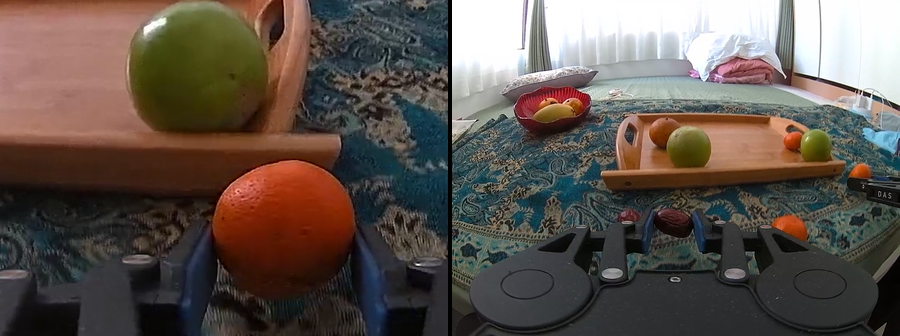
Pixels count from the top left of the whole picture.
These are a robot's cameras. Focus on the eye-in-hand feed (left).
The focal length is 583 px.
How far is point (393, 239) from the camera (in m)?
0.19
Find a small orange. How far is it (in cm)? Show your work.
Location: (284, 229)
Edge pixels: (265, 164), (303, 293)
Size in pixels = √((303 − 265)² + (293 − 164)²) = 134 px
Physical size ≈ 3.0 cm
Depth = focal length × physical size ÷ size in pixels = 583 × 3.0 ÷ 134 = 13.1 cm
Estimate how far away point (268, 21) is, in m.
0.36
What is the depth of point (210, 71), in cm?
21.1
